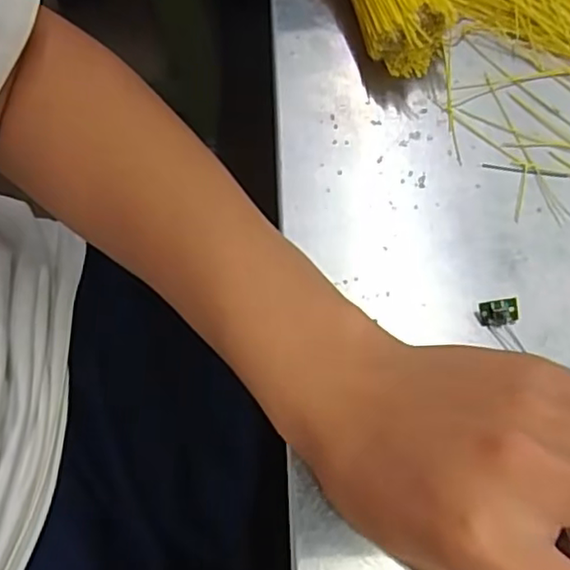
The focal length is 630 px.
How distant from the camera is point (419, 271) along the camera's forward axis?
30.0 centimetres

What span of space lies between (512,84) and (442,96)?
3.9 centimetres

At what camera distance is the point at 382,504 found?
0.688 ft

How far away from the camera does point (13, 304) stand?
376 mm

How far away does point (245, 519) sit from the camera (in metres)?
0.415

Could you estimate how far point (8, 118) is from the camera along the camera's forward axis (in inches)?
11.98

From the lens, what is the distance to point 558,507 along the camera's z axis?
191 mm

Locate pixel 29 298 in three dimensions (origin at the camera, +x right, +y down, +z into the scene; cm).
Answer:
(-15.2, 0.6, 38.8)

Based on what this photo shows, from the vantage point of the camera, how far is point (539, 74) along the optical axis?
336mm

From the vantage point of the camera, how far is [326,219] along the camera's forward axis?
1.031ft

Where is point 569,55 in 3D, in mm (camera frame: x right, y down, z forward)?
(160, -129, 334)

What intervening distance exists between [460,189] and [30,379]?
26.3 cm

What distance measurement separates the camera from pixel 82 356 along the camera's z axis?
38.9cm

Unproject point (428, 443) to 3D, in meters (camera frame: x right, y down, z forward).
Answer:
(0.048, 0.050, 0.206)
